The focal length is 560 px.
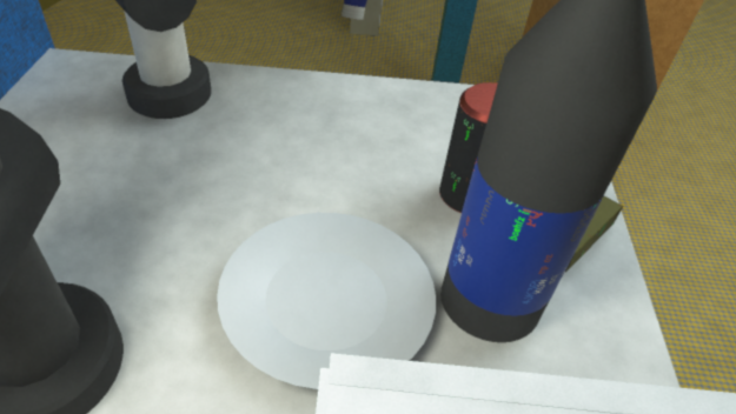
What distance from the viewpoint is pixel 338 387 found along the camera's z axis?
0.221 m

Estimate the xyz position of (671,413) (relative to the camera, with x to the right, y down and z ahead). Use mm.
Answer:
(115, 79, 226)

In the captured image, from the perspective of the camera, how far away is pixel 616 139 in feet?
1.121

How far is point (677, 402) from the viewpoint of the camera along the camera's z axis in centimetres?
23.0

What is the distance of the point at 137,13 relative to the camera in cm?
57.7

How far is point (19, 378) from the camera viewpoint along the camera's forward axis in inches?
14.72

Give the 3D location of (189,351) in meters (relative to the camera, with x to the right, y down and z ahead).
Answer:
(-0.149, 0.120, 0.453)

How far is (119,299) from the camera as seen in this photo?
48.3 cm

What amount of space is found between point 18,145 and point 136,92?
14.19 inches

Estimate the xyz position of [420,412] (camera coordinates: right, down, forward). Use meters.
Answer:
(0.020, 0.079, 0.217)

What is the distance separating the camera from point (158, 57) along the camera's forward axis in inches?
25.14

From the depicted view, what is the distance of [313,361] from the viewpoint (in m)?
0.446

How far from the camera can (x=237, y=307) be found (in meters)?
0.473

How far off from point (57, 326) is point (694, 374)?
1.638 metres
